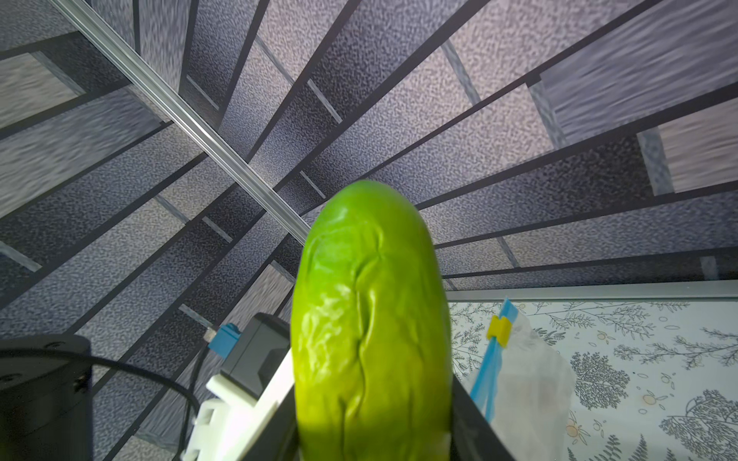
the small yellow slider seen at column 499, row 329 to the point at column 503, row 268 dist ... 35 cm
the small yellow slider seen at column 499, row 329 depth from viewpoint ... 16 cm
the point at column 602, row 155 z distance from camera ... 29 cm
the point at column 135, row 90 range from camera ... 52 cm
